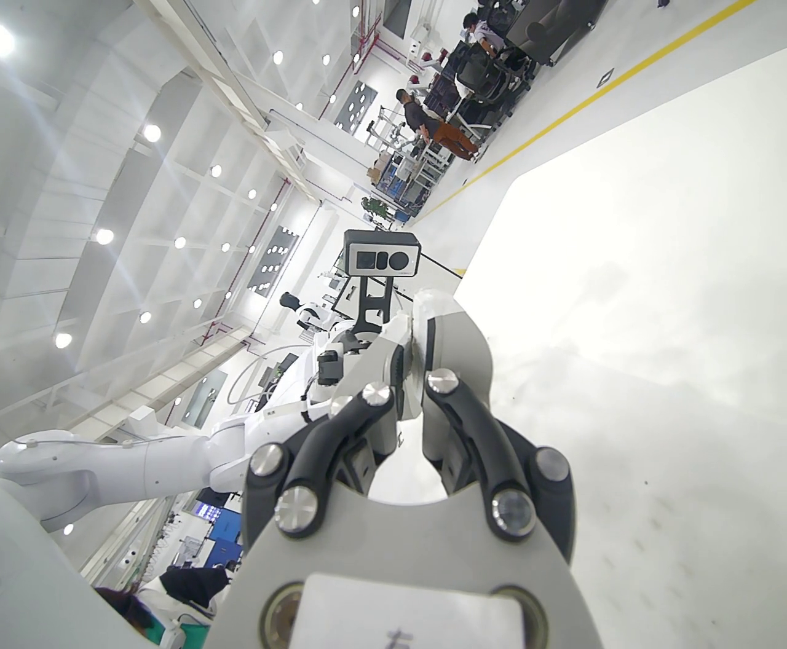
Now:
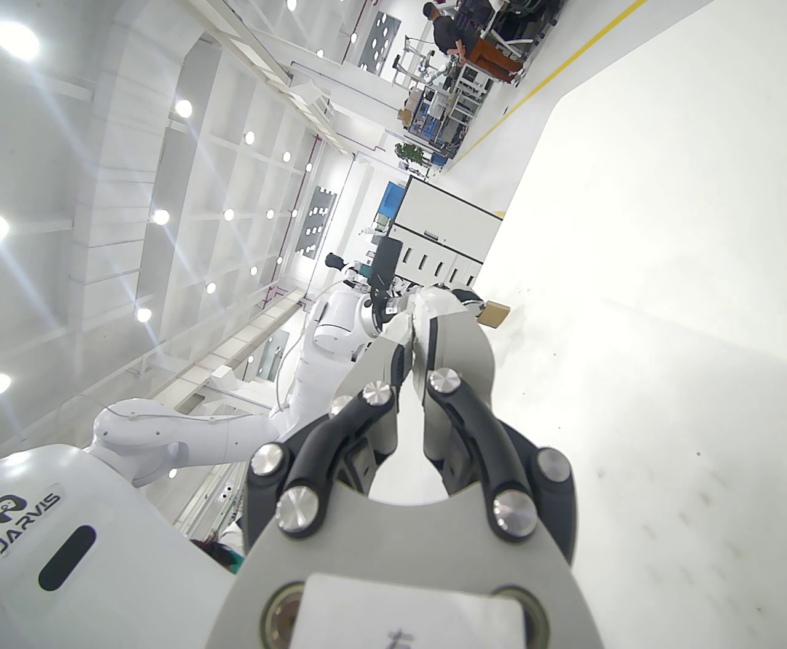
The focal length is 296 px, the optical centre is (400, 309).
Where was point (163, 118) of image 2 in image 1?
[128, 139]
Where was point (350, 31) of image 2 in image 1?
[330, 92]
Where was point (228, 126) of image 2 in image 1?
[195, 157]
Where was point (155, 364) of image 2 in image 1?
[65, 398]
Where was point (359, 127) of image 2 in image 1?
[328, 177]
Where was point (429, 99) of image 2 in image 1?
[397, 163]
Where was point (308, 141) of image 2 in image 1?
[276, 183]
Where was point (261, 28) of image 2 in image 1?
[244, 75]
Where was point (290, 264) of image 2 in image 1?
[239, 300]
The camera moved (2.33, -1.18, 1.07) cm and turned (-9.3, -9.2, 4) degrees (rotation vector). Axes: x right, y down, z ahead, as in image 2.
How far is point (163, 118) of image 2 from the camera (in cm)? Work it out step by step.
In image 1: (128, 139)
Lens distortion: too large to triangulate
Depth ~ 307.4 cm
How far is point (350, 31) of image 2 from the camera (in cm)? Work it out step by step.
In image 1: (330, 92)
Lens distortion: too large to triangulate
Depth ~ 545.6 cm
